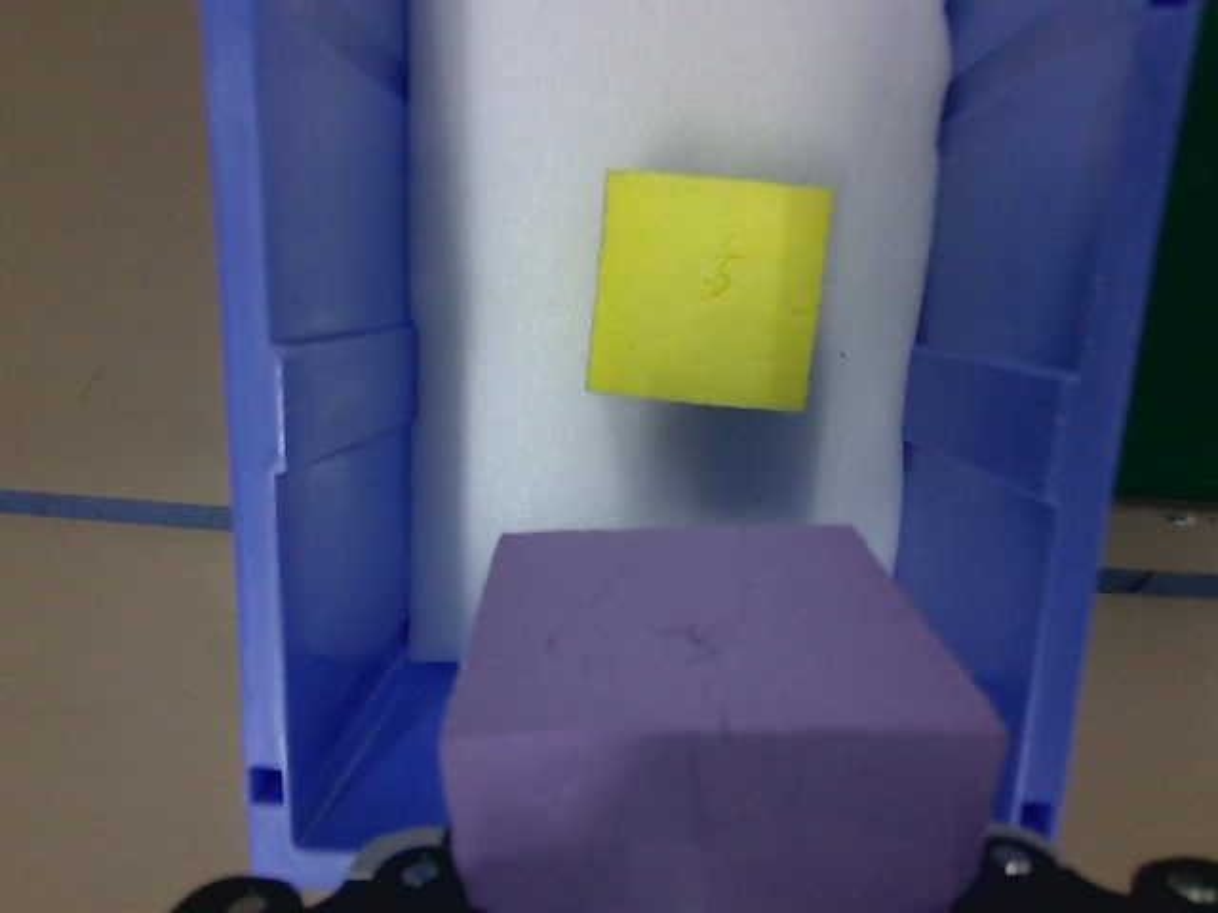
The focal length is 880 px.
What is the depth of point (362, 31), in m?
0.240
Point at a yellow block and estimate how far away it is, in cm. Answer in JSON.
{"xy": [712, 261], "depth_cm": 23.2}
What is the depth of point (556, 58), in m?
0.278
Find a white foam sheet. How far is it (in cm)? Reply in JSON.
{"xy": [535, 94], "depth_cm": 28.0}
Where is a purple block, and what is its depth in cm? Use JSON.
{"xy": [708, 721], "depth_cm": 8.9}
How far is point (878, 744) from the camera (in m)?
0.089
